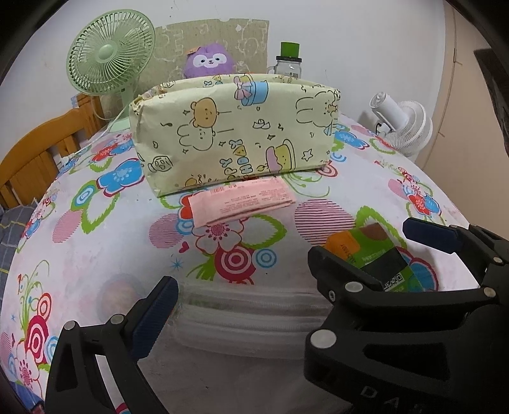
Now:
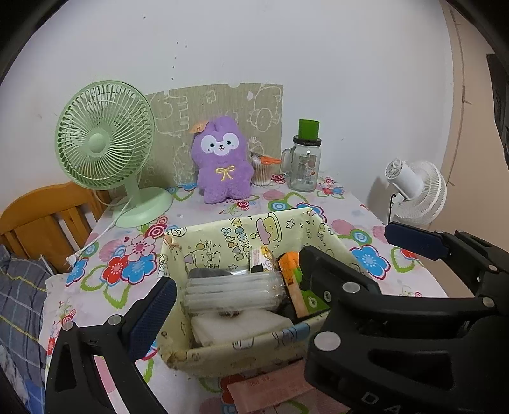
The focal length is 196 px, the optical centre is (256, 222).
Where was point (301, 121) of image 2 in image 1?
[283, 43]
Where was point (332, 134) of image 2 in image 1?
[316, 64]
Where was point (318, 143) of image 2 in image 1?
[299, 60]
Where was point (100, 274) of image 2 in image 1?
[89, 159]
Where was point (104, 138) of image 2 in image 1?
[112, 47]
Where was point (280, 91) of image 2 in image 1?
[266, 25]
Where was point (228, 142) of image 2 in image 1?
[217, 59]
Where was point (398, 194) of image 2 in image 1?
[383, 124]
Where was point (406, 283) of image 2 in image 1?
[387, 159]
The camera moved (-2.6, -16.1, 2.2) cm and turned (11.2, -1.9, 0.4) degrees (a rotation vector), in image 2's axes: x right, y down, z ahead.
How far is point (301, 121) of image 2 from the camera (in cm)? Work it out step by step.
In image 1: (283, 43)
Lens distortion: too large to triangulate
Estimated depth ≈ 41.6 cm
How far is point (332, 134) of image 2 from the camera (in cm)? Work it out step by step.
In image 1: (316, 64)
Lens distortion: too large to triangulate
Estimated depth ≈ 56.8 cm
